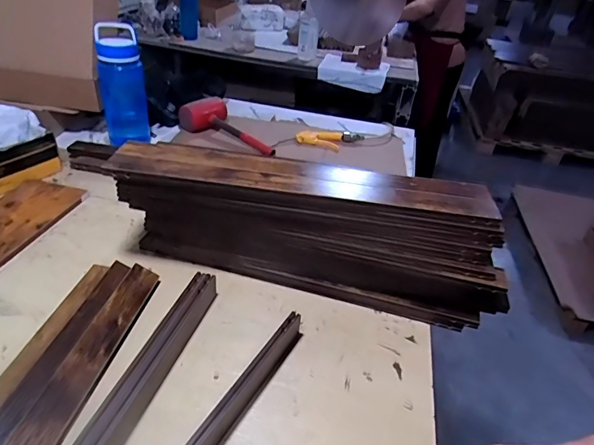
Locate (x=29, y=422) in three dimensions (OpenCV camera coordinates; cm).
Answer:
(-29.3, 22.0, 46.3)

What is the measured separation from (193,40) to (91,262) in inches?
66.41

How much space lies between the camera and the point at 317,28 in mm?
1994

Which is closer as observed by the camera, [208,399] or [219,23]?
[208,399]

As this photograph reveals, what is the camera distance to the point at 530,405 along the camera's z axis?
165.6cm

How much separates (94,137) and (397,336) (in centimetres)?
95.6

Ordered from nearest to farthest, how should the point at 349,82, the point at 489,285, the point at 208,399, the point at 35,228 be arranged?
the point at 208,399 < the point at 489,285 < the point at 35,228 < the point at 349,82

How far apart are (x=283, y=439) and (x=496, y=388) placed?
4.631ft

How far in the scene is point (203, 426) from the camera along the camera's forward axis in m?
0.490

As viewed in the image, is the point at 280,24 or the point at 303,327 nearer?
the point at 303,327

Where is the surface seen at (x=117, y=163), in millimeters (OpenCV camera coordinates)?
(-262, -86, 615)

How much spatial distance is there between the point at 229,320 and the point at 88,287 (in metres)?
0.221

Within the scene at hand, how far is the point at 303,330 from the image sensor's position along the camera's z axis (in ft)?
2.086

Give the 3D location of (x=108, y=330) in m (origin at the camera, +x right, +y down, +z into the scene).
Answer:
(-0.260, 0.150, 0.583)

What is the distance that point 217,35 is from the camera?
2140mm

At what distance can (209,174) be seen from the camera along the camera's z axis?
0.608 metres

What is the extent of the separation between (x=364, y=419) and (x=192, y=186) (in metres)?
0.389

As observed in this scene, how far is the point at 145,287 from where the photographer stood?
0.663m

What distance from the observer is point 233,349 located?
0.601m

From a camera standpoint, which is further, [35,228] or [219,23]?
[219,23]

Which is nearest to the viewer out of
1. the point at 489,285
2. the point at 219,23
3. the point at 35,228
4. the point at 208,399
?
the point at 208,399

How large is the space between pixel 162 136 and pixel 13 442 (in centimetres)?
90.6

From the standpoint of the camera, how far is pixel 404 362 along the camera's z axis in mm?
604
